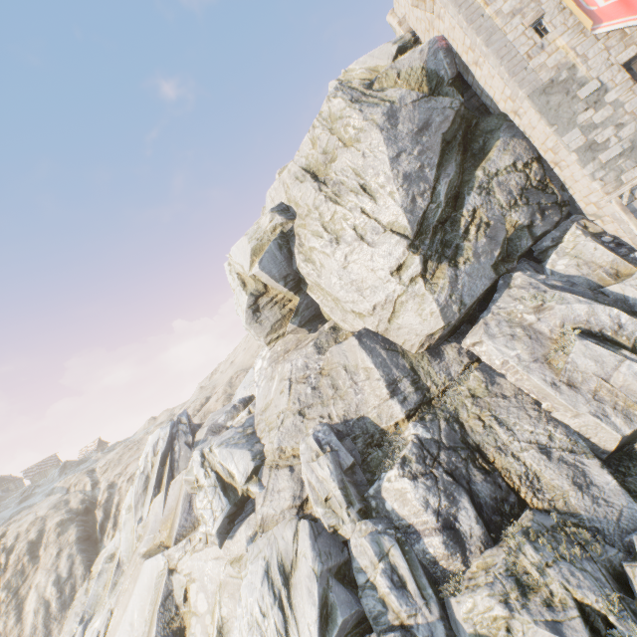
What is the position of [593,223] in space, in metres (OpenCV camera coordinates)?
(12.55, -4.33, 14.52)

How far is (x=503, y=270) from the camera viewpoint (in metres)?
14.5

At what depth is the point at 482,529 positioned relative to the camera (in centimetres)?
1049

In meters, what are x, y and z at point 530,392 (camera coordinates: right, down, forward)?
(8.40, 2.93, 12.59)

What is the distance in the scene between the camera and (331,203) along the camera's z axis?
1722cm

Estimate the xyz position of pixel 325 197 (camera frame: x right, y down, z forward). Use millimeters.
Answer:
(412, -6668, 17562)

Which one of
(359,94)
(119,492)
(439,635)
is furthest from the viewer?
(119,492)

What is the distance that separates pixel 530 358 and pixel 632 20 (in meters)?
13.3

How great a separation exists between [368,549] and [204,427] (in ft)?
49.7

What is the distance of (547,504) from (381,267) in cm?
1092

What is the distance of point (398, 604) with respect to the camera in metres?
9.85

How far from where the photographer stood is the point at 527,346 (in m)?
12.9

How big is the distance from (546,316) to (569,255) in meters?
3.62

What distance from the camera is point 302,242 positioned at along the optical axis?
1983 centimetres

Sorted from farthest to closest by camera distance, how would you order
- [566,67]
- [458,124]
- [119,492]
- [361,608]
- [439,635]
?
1. [119,492]
2. [458,124]
3. [566,67]
4. [361,608]
5. [439,635]

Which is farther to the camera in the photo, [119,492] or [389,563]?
[119,492]

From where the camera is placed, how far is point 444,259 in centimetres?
1473

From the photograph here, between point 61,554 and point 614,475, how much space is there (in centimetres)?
3659

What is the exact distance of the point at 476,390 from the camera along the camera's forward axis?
44.6 feet

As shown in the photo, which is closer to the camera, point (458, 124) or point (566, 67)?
point (566, 67)

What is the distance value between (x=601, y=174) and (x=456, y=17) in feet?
30.6

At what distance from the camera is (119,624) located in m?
16.2

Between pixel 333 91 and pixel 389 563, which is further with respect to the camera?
pixel 333 91
